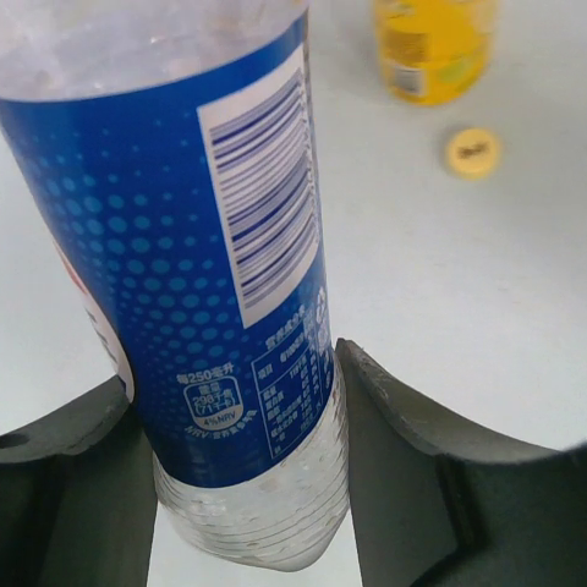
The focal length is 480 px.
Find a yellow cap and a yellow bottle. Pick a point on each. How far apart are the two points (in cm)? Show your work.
Yellow cap: at (473, 149), depth ~ 30.0 cm
Yellow bottle: at (433, 42), depth ~ 25.3 cm
Difference across the image ~ 6.0 cm
Depth difference = 30.0 - 25.3 = 4.7 cm
Total distance = sqrt(difference across the image**2 + depth difference**2) = sqrt(6.0**2 + 4.7**2) = 7.6 cm
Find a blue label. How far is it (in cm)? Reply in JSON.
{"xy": [175, 190], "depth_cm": 6.2}
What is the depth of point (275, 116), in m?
0.06
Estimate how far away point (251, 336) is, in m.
0.08
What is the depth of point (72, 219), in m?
0.07
